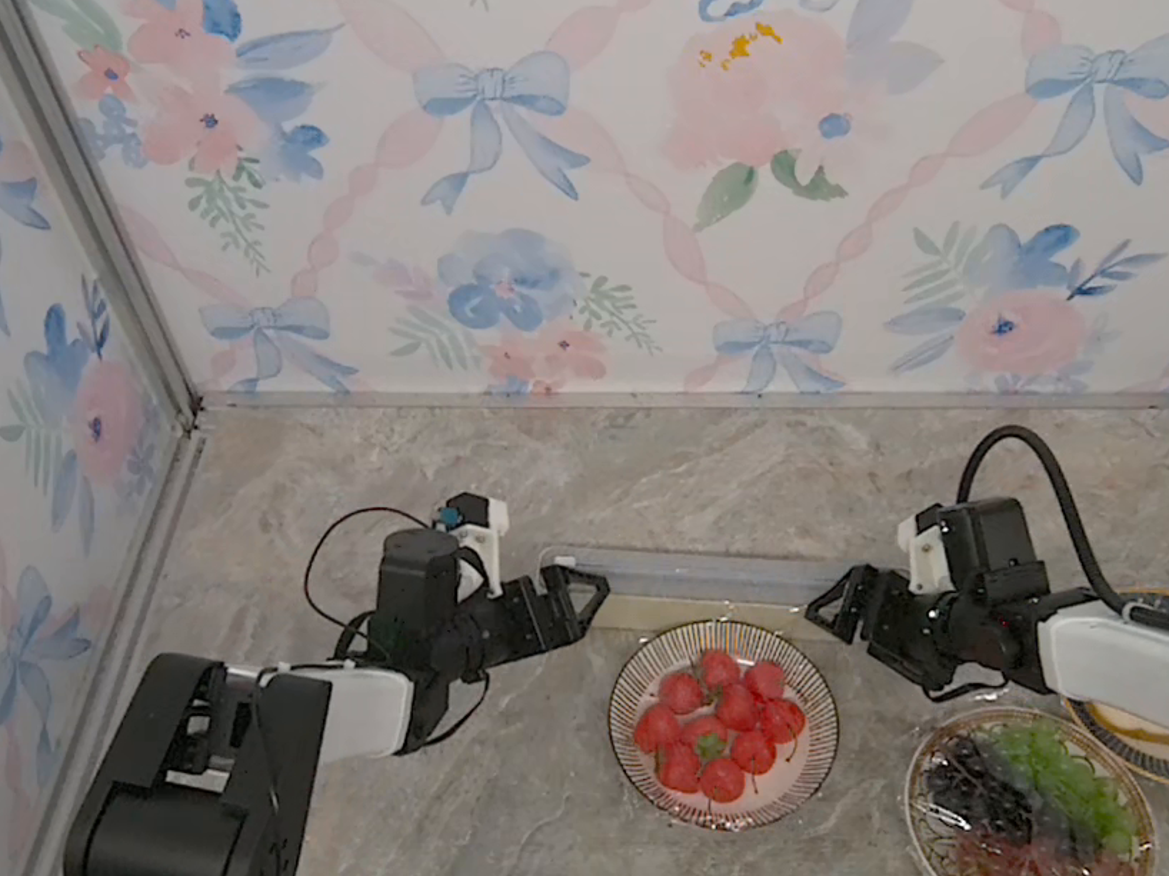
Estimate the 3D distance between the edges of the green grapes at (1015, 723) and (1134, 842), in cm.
12.8
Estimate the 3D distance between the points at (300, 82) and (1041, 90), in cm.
68.0
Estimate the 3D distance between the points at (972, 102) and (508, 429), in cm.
58.6
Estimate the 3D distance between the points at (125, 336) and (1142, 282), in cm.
109.7
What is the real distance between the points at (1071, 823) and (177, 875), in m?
0.682
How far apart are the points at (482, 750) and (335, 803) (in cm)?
13.4
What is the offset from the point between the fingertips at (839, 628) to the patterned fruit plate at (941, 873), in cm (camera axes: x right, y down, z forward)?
5.7, 18.5, -12.6
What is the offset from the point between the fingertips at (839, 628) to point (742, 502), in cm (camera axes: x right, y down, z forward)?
-7.3, -11.8, 16.0
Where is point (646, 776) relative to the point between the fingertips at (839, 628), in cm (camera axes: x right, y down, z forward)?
-18.0, 12.1, -6.8
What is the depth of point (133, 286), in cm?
111.6
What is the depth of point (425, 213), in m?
1.082
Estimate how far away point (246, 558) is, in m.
1.105
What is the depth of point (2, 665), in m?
0.928
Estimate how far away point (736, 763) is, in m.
0.919
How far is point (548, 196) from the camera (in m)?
1.065
